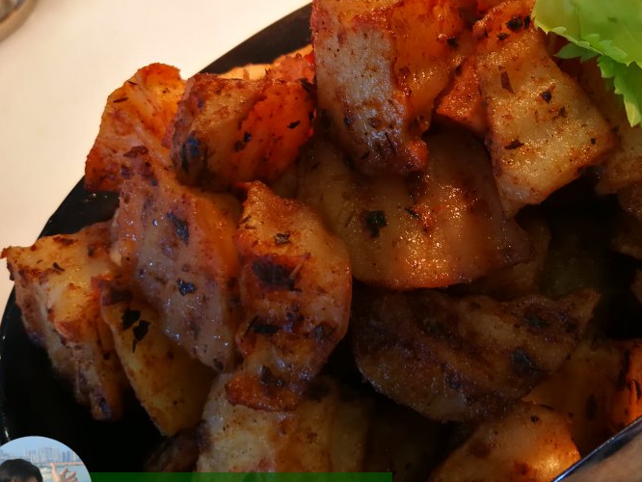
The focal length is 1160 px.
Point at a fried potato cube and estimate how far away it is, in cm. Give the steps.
Pixel: (465, 348)
Endpoints: (354, 355), (582, 334)
Size in the image = √((582 − 354)² + (355 − 334)²) = 229 px
True size ≈ 4.8 cm
Distance from the camera = focal length × true size ÷ size in the image = 1160 × 4.8 ÷ 229 = 24.3 cm
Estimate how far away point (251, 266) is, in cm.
23.2
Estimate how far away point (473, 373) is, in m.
0.242
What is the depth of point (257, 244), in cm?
23.2
